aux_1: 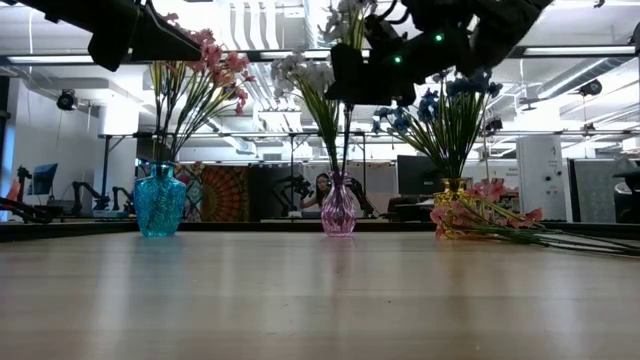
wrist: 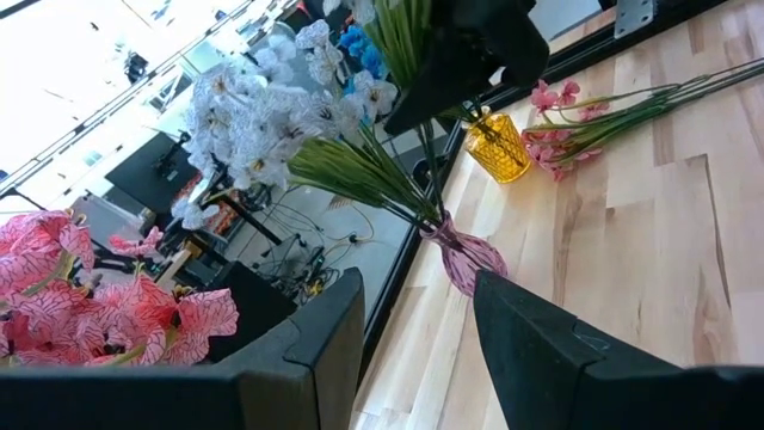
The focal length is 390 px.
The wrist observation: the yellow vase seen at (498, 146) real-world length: 10.7 centimetres
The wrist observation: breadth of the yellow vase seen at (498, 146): 6.9 centimetres
